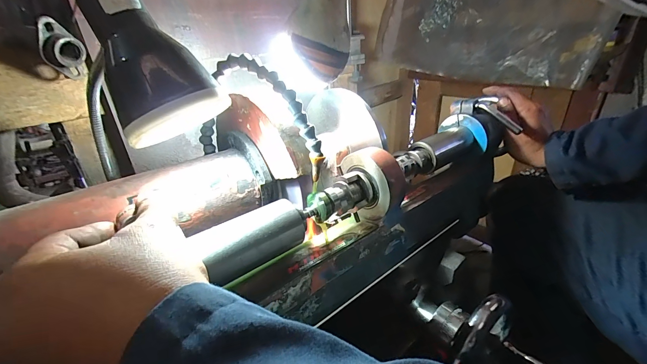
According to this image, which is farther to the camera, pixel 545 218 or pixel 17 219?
pixel 545 218

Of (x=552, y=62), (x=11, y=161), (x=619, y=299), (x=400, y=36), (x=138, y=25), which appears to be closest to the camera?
(x=138, y=25)

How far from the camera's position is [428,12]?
3.201 feet

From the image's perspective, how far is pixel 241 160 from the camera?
33.7 centimetres

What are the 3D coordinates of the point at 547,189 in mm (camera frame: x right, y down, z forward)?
(384, 13, 507)

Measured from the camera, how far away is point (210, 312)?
12.3 cm

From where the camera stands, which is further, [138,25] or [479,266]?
[479,266]

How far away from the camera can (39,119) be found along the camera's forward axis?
43.6 cm

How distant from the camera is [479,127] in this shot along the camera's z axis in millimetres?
449

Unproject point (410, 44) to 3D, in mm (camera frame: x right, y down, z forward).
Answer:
(295, -465, 999)

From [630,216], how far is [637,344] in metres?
0.165

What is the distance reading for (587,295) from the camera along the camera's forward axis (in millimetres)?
443

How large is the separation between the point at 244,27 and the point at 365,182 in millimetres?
422

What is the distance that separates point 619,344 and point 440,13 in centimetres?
94.3

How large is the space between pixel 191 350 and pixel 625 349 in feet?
1.878

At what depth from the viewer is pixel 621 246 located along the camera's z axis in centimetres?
40.6

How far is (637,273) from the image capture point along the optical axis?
38.3 cm

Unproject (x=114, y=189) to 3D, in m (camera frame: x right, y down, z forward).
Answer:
(-0.194, 0.007, 0.273)

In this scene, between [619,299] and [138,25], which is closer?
[138,25]

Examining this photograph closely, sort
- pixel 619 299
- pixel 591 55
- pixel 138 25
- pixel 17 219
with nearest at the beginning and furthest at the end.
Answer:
pixel 138 25 → pixel 17 219 → pixel 619 299 → pixel 591 55

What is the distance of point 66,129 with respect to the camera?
1.523 feet

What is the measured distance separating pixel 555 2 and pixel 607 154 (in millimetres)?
605

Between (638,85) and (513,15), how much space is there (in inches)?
15.17
